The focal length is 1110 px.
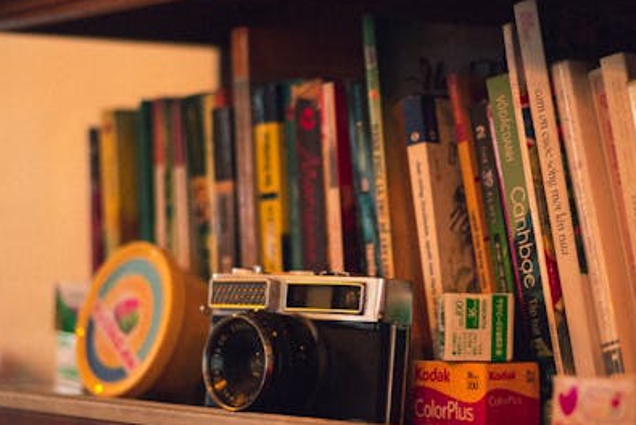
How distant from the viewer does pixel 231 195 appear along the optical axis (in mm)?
1079

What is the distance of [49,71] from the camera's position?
2006 millimetres

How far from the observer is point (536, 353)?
825mm

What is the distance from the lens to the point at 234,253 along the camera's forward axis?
108 cm

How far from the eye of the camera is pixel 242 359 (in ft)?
2.88

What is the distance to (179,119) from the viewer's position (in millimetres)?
1167

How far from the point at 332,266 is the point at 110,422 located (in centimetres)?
23

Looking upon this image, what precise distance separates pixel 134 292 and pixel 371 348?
12.0 inches

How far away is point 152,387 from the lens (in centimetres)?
101

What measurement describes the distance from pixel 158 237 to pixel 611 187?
55 centimetres

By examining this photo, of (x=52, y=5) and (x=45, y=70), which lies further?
(x=45, y=70)

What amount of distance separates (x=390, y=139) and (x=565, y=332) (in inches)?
9.3

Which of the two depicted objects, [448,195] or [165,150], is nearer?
[448,195]

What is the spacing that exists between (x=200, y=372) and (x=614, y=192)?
0.44 meters

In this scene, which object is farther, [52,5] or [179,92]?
[179,92]

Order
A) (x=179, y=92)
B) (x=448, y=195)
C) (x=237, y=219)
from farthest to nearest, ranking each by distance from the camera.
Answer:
(x=179, y=92) → (x=237, y=219) → (x=448, y=195)

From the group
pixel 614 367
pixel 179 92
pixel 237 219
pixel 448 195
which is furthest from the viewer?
pixel 179 92

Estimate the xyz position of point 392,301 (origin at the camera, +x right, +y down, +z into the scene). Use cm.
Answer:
(6, 7, 86)

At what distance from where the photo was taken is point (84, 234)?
1911 millimetres

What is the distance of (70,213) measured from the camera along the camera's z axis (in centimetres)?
194

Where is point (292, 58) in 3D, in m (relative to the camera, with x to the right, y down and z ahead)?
(-0.03, -0.16, 1.13)

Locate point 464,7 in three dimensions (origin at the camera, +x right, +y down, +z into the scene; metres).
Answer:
(0.13, -0.18, 0.97)

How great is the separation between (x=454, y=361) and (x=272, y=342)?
0.14 m
